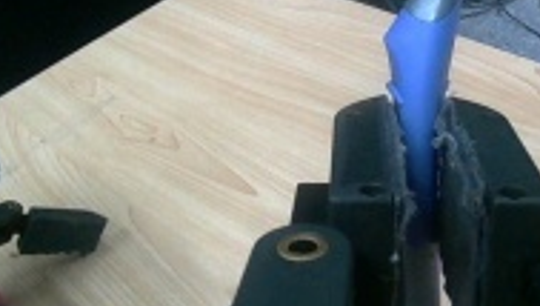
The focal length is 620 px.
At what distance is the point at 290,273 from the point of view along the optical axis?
2.68 inches

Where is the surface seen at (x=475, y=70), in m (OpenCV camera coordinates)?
(0.142, -0.057, 0.411)

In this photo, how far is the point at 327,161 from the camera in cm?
37.6

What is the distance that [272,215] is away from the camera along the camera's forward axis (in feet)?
1.16

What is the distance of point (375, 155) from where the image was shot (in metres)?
0.09

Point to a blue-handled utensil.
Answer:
(421, 52)

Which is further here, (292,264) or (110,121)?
(110,121)

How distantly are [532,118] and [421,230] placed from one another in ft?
0.99

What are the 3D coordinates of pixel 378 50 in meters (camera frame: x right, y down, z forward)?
(0.081, -0.076, 0.448)

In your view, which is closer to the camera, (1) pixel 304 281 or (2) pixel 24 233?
(1) pixel 304 281

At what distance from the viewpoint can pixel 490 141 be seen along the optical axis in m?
0.09

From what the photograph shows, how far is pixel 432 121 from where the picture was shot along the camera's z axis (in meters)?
0.10

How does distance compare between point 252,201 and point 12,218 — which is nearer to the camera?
point 12,218

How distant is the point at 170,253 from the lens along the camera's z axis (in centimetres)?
35.1

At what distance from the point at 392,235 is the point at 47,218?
0.29 m

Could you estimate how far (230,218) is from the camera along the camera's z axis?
0.36m

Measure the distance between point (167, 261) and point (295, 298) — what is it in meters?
0.29

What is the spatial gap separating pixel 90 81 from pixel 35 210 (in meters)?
0.17
